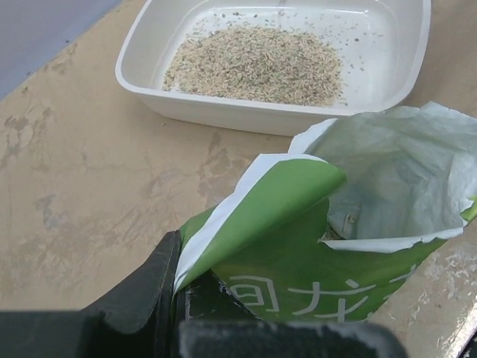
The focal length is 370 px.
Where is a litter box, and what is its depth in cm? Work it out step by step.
Position in the image: (379, 32)
Edge pixels: (135, 20), (422, 61)
Size in the image = sqrt((422 - 135)**2 + (61 - 20)**2) = 290 px
Real size ~ 36.2 cm
Depth = focal length * real size / size in the image = 370 * 36.2 / 290 = 46.2 cm
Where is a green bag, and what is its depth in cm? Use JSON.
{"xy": [379, 176], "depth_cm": 21.1}
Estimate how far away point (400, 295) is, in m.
0.344
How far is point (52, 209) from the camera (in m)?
0.490
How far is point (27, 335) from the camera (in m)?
0.032
